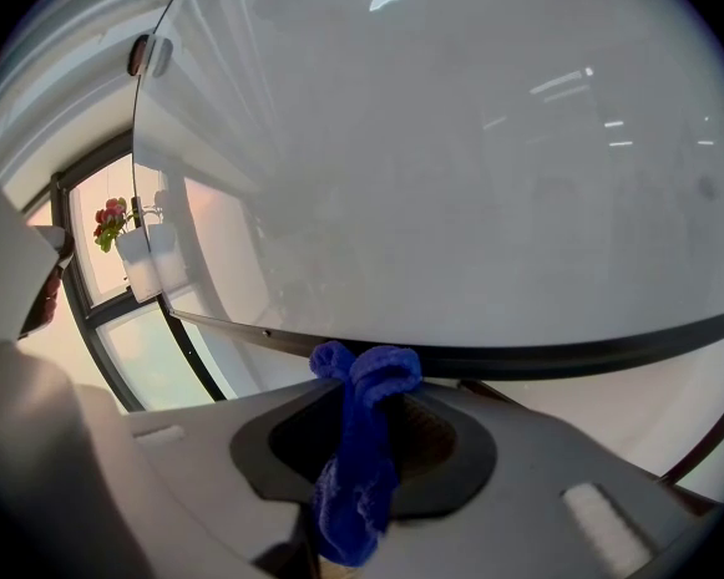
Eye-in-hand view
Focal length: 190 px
The surface at (439, 202) is how far from the blue cloth at (363, 445)?
A: 212 millimetres B: 127 millimetres C: 594 millimetres D: 355 millimetres
B
which one is more distant the surface at (439, 202) or the blue cloth at (363, 445)
A: the surface at (439, 202) B: the blue cloth at (363, 445)
B
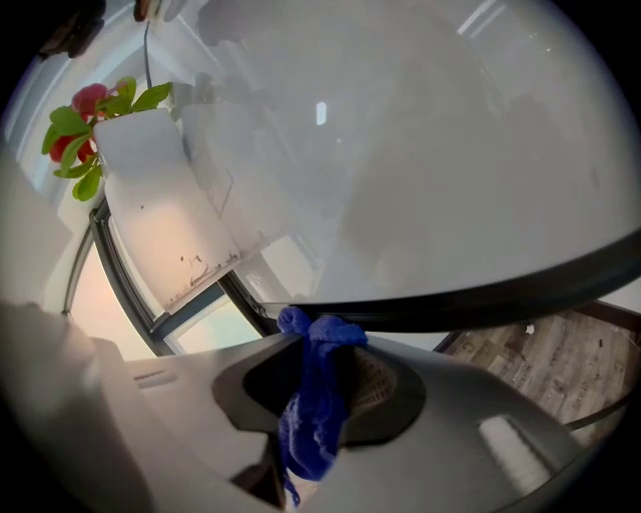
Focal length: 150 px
The surface at (279, 200) is how far from the surface at (241, 258)?
A: 287 millimetres B: 114 millimetres C: 72 millimetres D: 181 millimetres
C
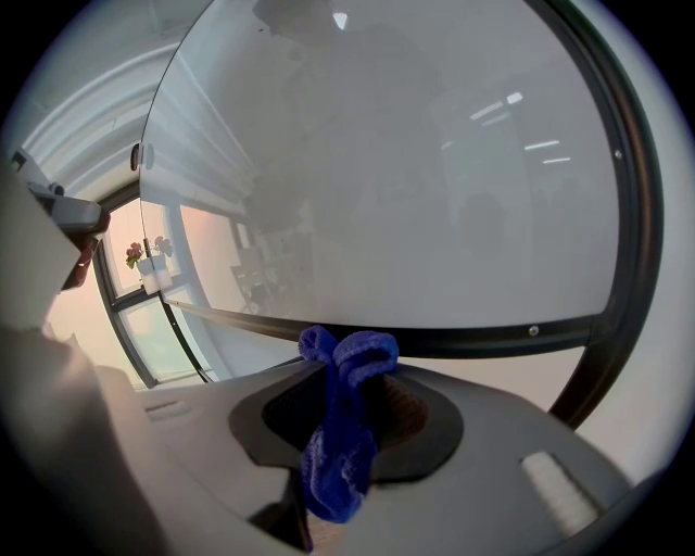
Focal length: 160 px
The black frame bar at (488, 338) is how far from the surface at (367, 197)?
A: 105 millimetres B: 75 millimetres
A
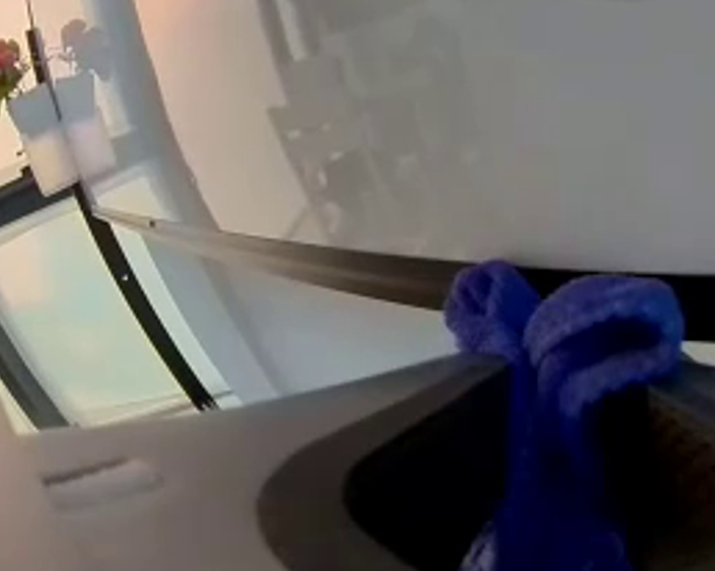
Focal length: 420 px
The surface at (325, 162) is how far from the blue cloth at (555, 519)?
A: 138 millimetres B: 88 millimetres C: 56 millimetres
A
